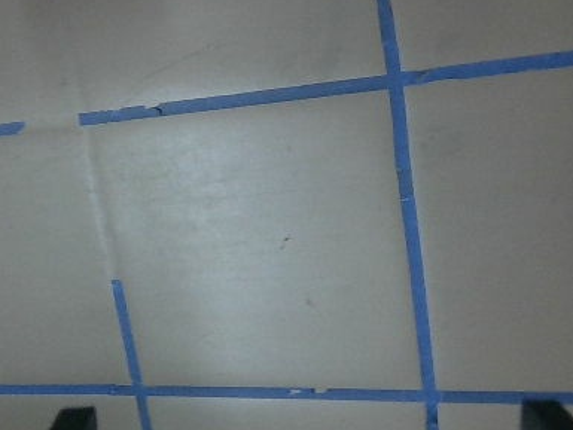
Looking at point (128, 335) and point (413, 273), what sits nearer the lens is point (413, 273).
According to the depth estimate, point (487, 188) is forty-eight centimetres from the camera.
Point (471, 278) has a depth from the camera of fifty centimetres.
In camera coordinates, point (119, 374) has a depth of sixty-one centimetres.
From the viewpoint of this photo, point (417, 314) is fifty-two centimetres away.
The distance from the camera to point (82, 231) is fifty-seven centimetres.
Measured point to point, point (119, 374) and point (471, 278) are thirty-one centimetres apart.
